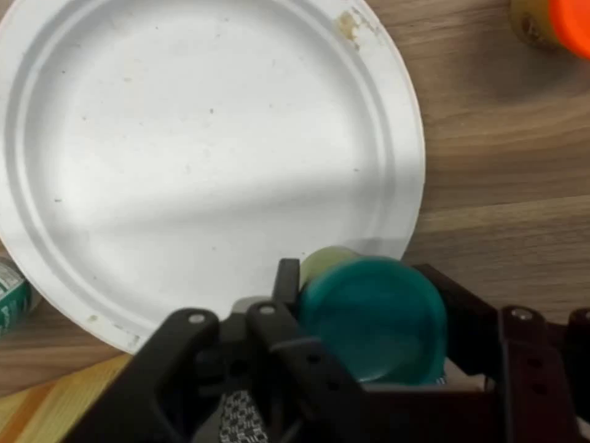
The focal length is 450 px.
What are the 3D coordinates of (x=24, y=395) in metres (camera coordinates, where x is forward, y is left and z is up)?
(0.272, 0.168, -0.108)

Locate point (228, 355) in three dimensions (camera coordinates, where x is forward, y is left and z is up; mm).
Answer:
(113, 17, -34)

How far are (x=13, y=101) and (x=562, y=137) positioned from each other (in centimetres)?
26.5

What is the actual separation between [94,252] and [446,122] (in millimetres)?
200

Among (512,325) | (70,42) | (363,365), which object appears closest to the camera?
(512,325)

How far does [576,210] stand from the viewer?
0.243 meters

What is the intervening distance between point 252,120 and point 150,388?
15.9 cm

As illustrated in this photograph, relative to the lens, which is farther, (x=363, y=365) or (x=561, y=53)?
(x=561, y=53)

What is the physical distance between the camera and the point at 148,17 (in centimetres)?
20.8

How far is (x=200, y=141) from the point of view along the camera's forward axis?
0.752ft

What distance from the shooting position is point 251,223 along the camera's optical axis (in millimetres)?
244

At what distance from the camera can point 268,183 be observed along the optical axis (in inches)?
9.29

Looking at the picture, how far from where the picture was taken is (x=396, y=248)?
0.755ft

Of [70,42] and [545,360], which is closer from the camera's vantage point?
[545,360]

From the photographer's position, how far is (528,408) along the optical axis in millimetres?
82

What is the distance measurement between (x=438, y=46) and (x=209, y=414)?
18.8 cm

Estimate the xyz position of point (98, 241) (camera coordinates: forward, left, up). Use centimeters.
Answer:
(24.8, 11.0, -1.1)

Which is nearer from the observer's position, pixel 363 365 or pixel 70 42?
pixel 363 365

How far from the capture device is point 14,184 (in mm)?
220

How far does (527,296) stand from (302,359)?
209 mm

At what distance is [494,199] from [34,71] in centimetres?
23.4

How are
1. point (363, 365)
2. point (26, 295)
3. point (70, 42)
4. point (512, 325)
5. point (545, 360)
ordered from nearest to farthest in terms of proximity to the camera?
1. point (545, 360)
2. point (512, 325)
3. point (363, 365)
4. point (70, 42)
5. point (26, 295)

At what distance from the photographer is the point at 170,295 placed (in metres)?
0.258
